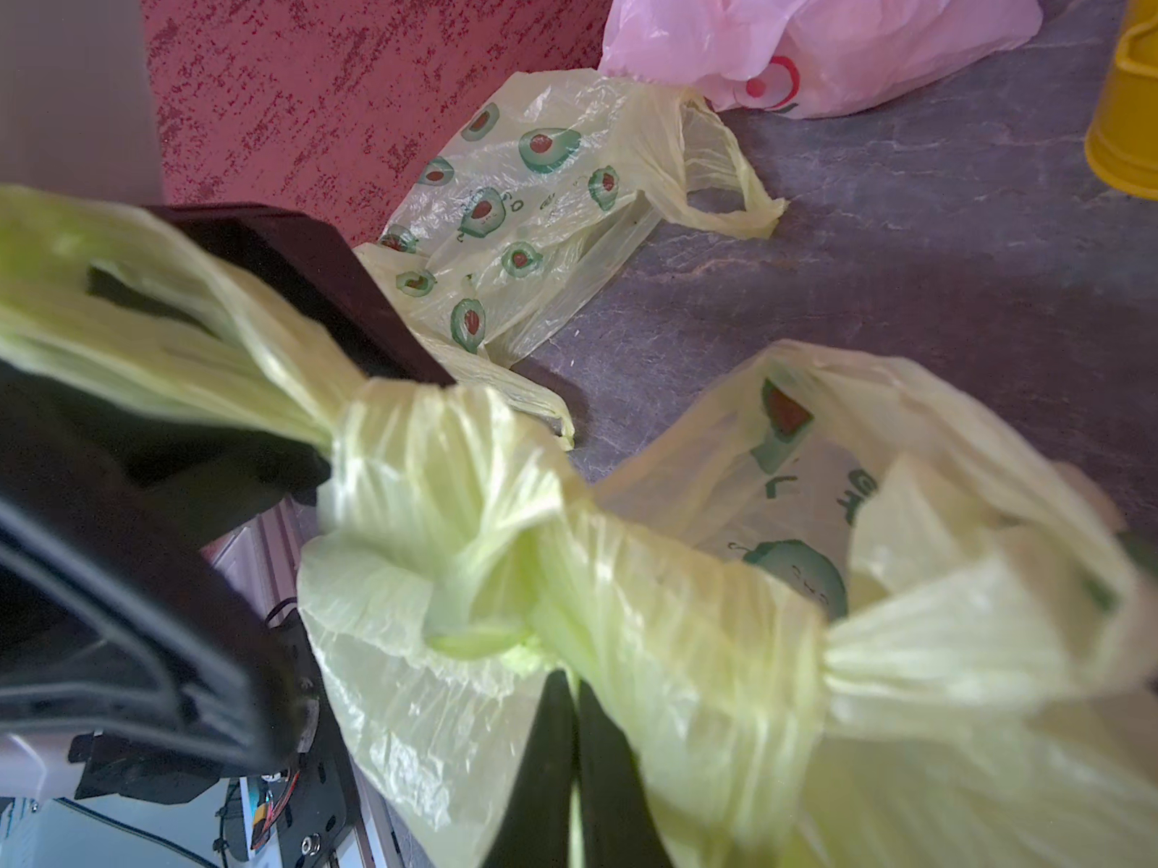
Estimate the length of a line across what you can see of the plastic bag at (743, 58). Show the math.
Actual size ≈ 24.9 cm
Edge pixels: (601, 58), (978, 58)
Apparent size = 978 - 601 = 377 px
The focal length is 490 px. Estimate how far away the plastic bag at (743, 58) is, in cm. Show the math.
Distance from the camera = focal length · actual size / apparent size = 490 · 24.9 / 377 = 32.4 cm
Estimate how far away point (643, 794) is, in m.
0.068
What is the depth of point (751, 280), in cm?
35.6
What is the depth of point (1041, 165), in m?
0.279
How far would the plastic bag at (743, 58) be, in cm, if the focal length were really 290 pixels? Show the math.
Distance from the camera = focal length · actual size / apparent size = 290 · 24.9 / 377 = 19.2 cm
